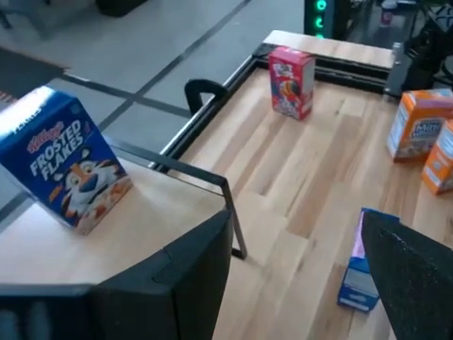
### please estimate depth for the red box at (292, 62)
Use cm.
53.1cm

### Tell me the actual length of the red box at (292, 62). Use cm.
12.7cm

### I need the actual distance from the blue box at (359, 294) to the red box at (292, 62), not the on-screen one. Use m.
0.384m

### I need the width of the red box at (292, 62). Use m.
0.081m

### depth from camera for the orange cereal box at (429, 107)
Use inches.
17.3in

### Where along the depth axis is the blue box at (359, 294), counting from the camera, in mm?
335mm

